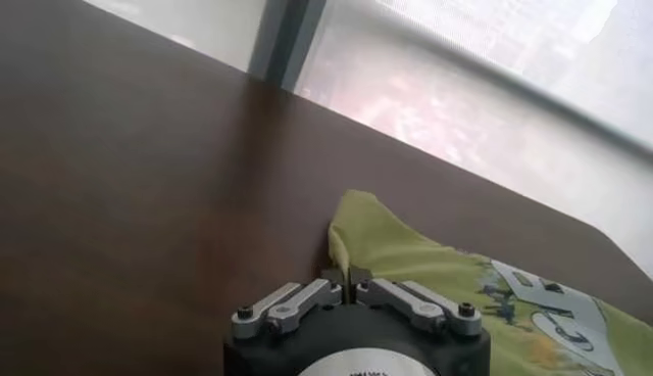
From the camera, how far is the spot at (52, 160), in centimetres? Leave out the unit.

22.1

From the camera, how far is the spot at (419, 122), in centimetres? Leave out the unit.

74.5

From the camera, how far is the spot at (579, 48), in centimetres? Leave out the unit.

66.2

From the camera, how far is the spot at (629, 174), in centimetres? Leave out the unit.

79.6

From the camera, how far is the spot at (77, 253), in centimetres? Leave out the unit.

17.4

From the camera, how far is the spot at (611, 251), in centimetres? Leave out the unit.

52.8

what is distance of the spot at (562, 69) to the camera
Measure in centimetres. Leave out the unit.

68.4

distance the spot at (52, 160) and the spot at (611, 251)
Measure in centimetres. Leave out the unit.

71.3

